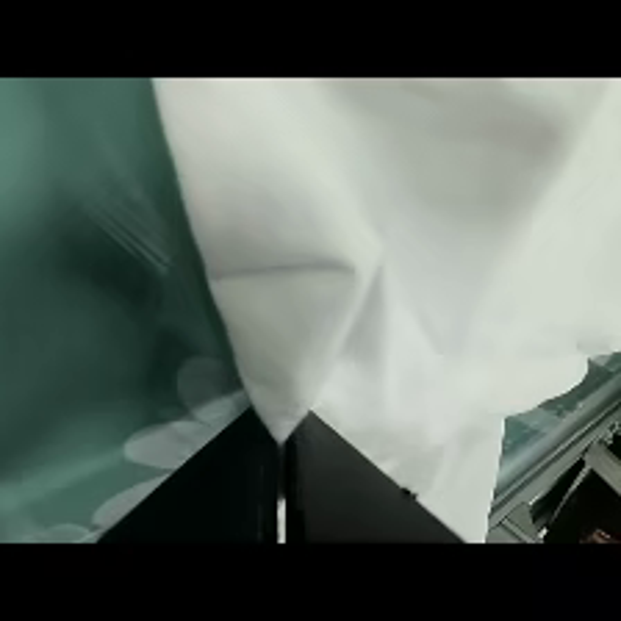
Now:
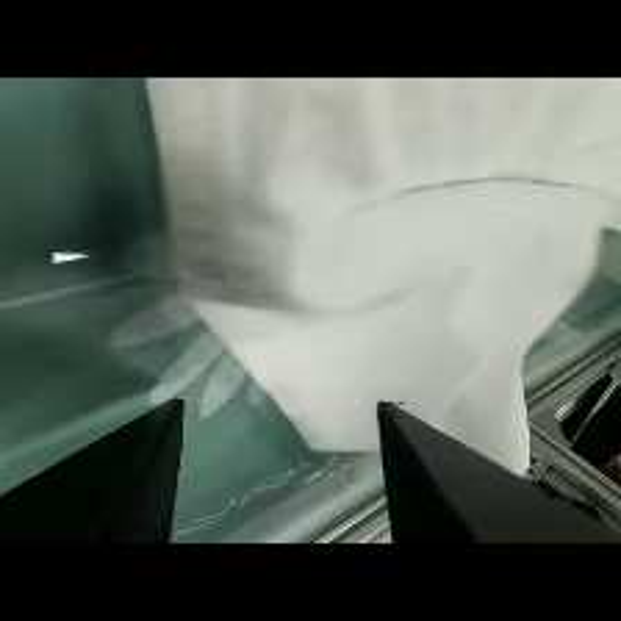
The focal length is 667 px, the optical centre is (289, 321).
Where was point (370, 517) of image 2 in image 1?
out of view
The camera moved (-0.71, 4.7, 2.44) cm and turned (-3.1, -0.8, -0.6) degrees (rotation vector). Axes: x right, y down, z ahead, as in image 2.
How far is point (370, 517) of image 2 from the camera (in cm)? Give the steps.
Match in image 1: out of view, so can't triangulate
Depth by eye ≈ 35.5 cm
